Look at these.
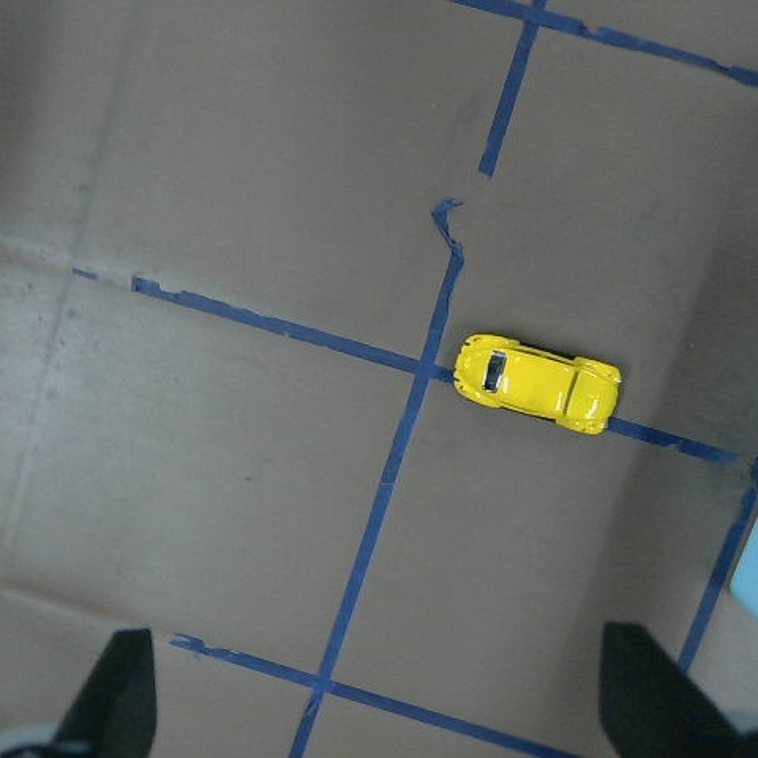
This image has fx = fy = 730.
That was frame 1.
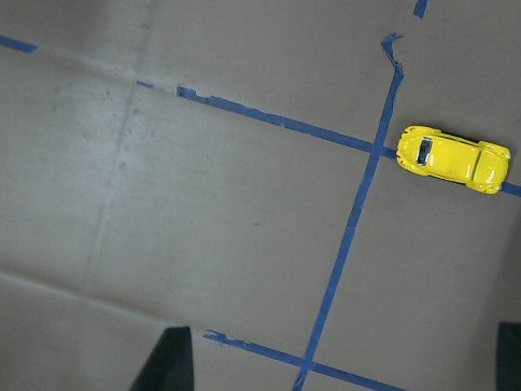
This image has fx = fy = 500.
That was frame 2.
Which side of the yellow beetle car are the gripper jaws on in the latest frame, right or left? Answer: left
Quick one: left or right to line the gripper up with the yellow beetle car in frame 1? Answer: right
